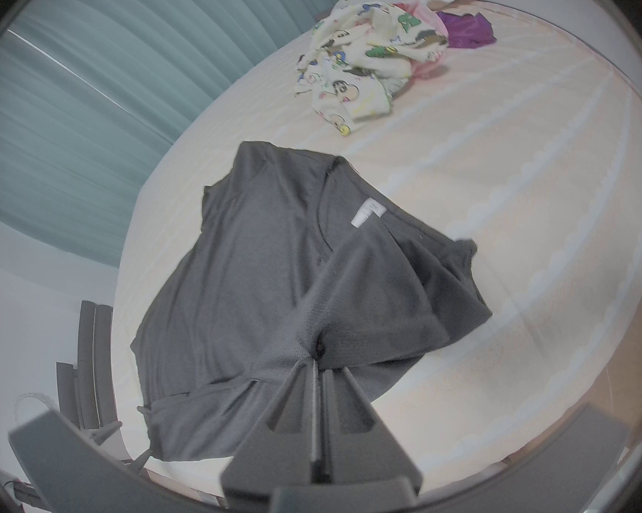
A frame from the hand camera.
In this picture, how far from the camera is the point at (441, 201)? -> The depth is 15.7 cm.
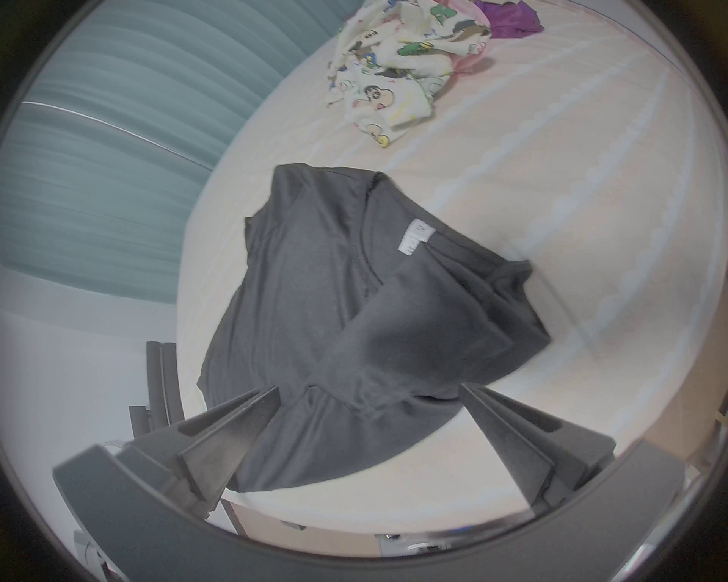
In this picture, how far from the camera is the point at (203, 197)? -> The depth is 82.3 cm.
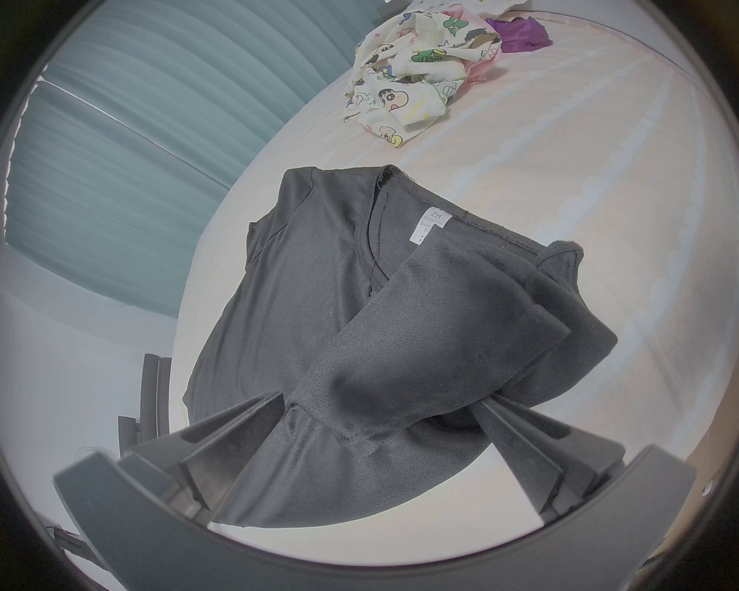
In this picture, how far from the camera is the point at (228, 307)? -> The depth is 28.4 cm.
